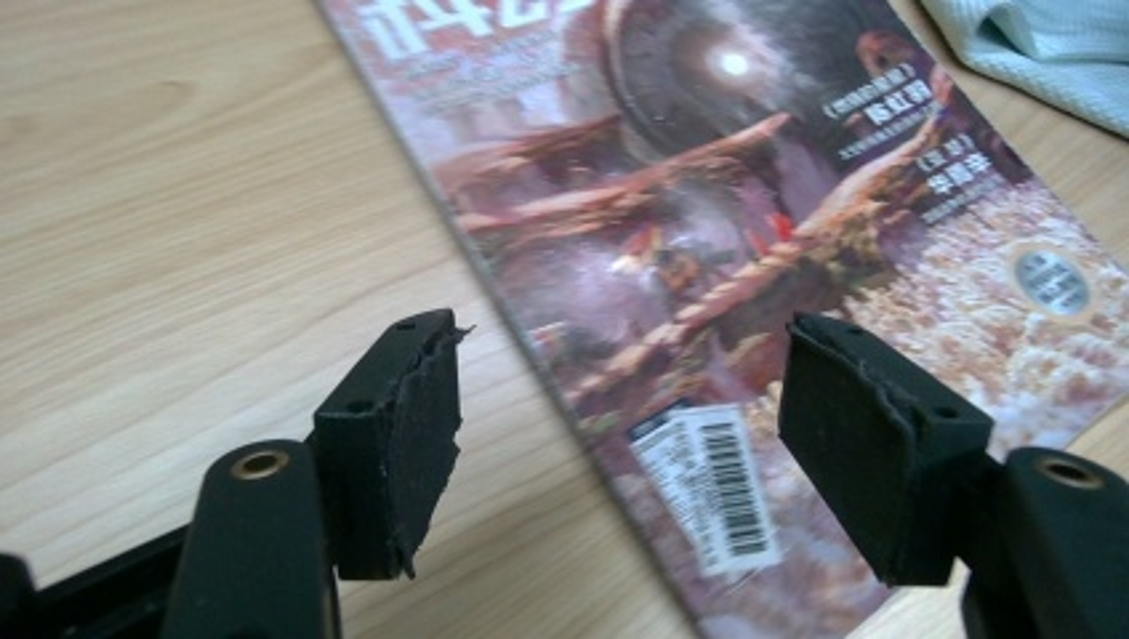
The vector from the cloth at (x=1047, y=46) to the barcode sticker at (x=690, y=445) has a length of 249 millimeters.
The distance between the camera and the barcode sticker at (x=690, y=445) comes out to 153 millimeters.
The distance between the lens and the silver round sticker at (x=1047, y=275) is 189 millimeters.
From the image, the width of the silver round sticker at (x=1047, y=275) is estimated at 26 millimeters.
The estimated depth of the cloth from the camera is 247 millimeters.
Judging from the image, the barcode sticker at (x=690, y=445) is about 42 millimeters long.
Measured from the camera, the magazine is 197 millimeters away.
